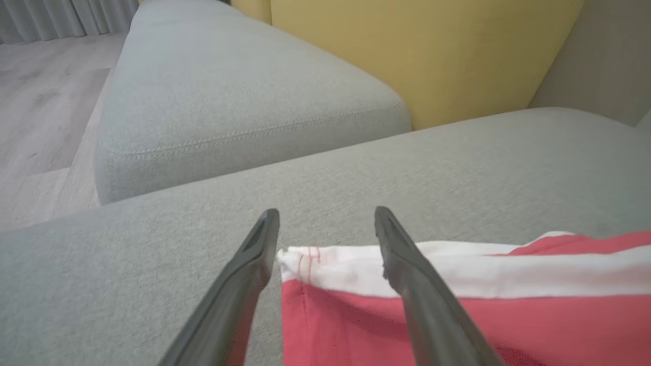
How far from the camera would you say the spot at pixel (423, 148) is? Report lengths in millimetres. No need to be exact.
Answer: 282
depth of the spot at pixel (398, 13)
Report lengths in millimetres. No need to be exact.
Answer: 520
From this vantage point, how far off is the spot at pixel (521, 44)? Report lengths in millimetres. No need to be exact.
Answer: 438
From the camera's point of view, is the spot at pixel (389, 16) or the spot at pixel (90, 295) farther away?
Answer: spot at pixel (389, 16)
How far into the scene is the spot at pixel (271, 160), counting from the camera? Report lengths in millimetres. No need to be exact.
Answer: 388
